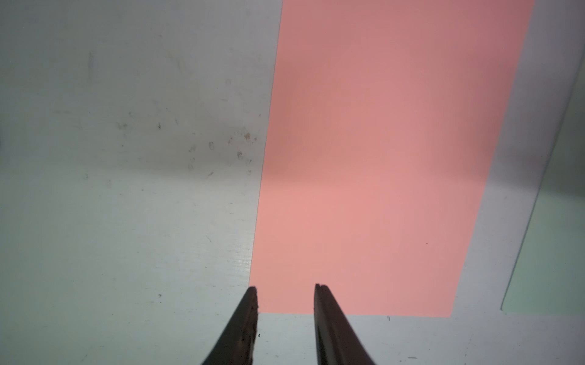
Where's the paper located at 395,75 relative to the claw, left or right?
Right
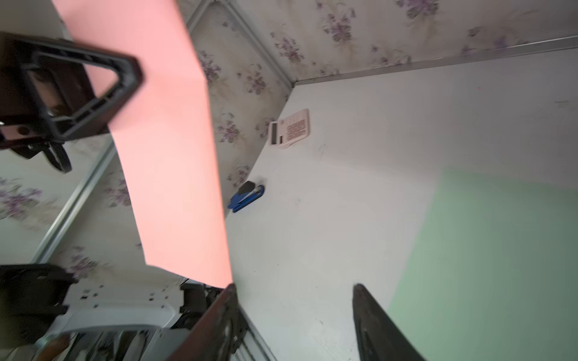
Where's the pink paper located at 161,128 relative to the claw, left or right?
Left
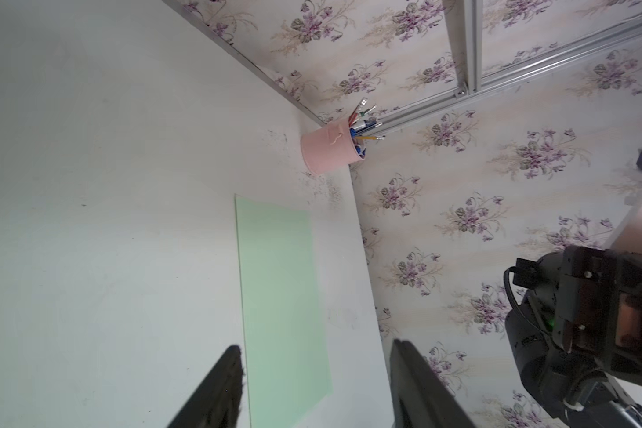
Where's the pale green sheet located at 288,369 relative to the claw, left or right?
Left
